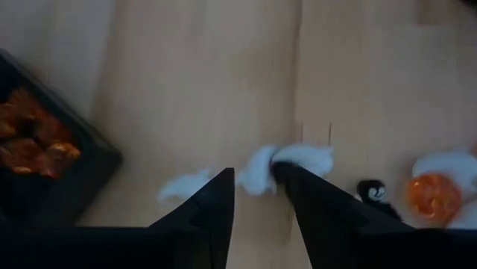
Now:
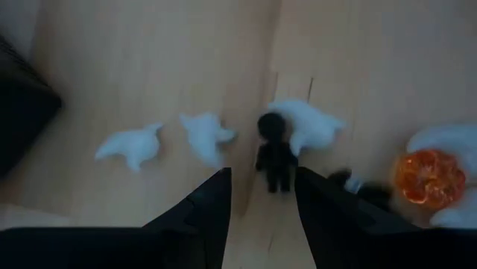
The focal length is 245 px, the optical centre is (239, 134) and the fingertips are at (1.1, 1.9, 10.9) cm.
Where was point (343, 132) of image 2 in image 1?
[359, 163]
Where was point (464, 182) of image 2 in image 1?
[461, 198]
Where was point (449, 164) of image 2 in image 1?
[446, 185]
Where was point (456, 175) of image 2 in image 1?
[454, 193]
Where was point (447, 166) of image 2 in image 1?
[445, 186]
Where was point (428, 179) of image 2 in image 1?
[433, 197]
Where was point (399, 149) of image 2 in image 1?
[406, 174]
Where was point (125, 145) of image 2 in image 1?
[183, 187]
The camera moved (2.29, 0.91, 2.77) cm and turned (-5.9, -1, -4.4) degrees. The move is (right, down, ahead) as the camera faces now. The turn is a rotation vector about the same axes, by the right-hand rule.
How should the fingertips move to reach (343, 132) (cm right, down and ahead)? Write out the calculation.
Same point in image 1: (359, 163)
Lens distortion: small
Without the rotation = (359, 163) rotated by (5.9, 1, 4.4) degrees = (362, 147)
Parallax in x = 362 - 343 = 19 px
Pixels from centre = 362 - 239 = 123 px
Depth = (focal length × move right - pixels from centre × move ahead) / parallax = (245 × 2.29 - 123 × 2.77) / 19 = (561.05 - 340.71) / 19 = 220.34 / 19 = 11.6 cm
Right of the camera = (x - centre x) × depth / focal length = (343 - 239) × 11.6 / 245 = 4.9 cm
Down from the camera = (y - centre y) × depth / focal length = (132 - 134) × 11.6 / 245 = -0.1 cm
From the fingertips = (right, down, depth) - fingertips = (4.9, -0.1, 11.6) - (1.1, 1.9, 10.9) = (3.8, -2.0, 0.7) cm
Is that point where the fingertips would close? maybe
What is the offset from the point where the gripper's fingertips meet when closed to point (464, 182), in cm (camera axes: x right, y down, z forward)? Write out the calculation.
Same point in image 1: (461, 198)
Lens distortion: small
Without the rotation = (461, 198) rotated by (5.9, 1, 4.4) degrees = (459, 189)
Parallax in y = 189 - 182 = 7 px, too small to triangulate
Depth ≈ 9.4 cm
Right of the camera = (x - centre x) × depth / focal length = (464 - 239) × 9.4 / 245 = 8.6 cm
Down from the camera = (y - centre y) × depth / focal length = (182 - 134) × 9.4 / 245 = 1.8 cm
From the fingertips = (right, down, depth) - fingertips = (8.6, 1.8, 9.4) - (1.1, 1.9, 10.9) = (7.5, -0.1, -1.5) cm
Is that point where the fingertips would close? no
